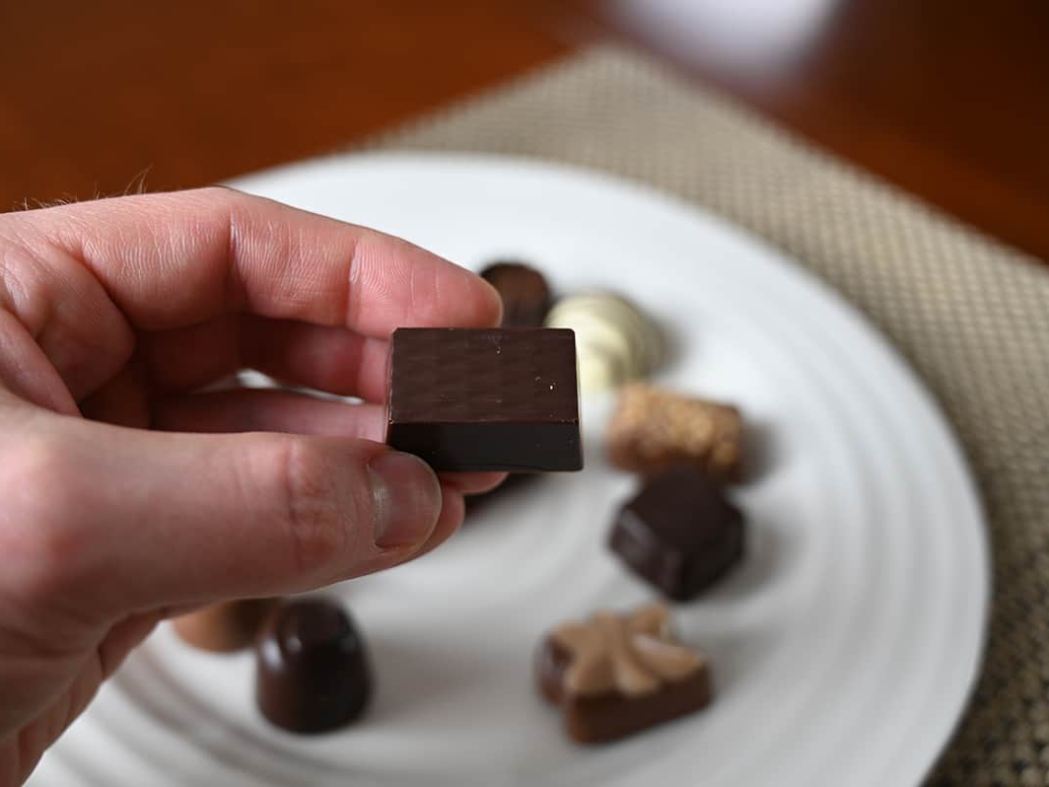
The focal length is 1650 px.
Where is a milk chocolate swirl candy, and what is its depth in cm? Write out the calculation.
Location: (621, 675)
Opposite edges: (536, 675), (708, 674)
Span in the image = sqrt((708 - 536)**2 + (675 - 674)**2) = 172 px
Real span ~ 3.3 cm
Depth = focal length * real span / span in the image = 1650 * 3.3 / 172 = 31.7 cm
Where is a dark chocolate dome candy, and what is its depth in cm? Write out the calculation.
Location: (311, 668)
Opposite edges: (306, 599), (316, 732)
Span in the image = sqrt((316 - 306)**2 + (732 - 599)**2) = 133 px
Real span ~ 2.5 cm
Depth = focal length * real span / span in the image = 1650 * 2.5 / 133 = 31.0 cm
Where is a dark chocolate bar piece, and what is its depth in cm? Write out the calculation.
Location: (486, 398)
Opposite edges: (388, 385), (576, 410)
Span in the image = sqrt((576 - 388)**2 + (410 - 385)**2) = 190 px
Real span ~ 3.1 cm
Depth = focal length * real span / span in the image = 1650 * 3.1 / 190 = 26.9 cm
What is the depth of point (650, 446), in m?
0.37
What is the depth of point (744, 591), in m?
0.34
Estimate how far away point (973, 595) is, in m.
0.33
